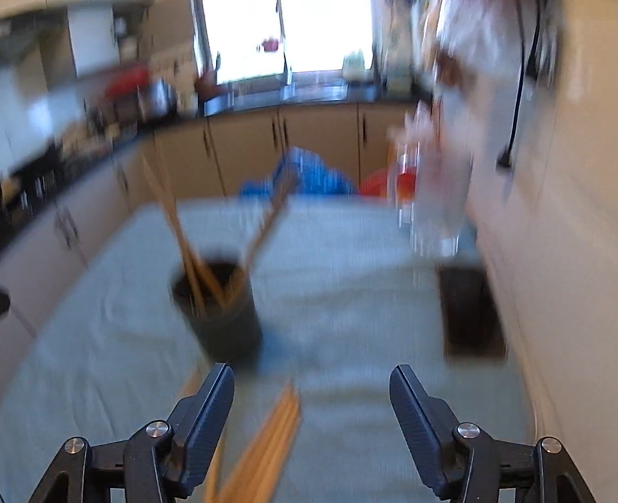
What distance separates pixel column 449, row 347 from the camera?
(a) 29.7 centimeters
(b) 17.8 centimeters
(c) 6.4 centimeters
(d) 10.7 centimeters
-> (a) 29.7 centimeters
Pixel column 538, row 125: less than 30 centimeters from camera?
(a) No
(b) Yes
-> (a) No
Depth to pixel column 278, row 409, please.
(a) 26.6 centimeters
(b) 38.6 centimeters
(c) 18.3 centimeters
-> (a) 26.6 centimeters
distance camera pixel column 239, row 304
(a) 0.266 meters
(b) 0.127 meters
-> (a) 0.266 meters
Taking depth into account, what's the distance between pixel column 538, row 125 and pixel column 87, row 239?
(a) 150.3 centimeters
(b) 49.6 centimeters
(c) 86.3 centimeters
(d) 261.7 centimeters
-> (a) 150.3 centimeters
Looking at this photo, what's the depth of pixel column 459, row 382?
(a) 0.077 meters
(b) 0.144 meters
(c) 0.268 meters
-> (c) 0.268 meters
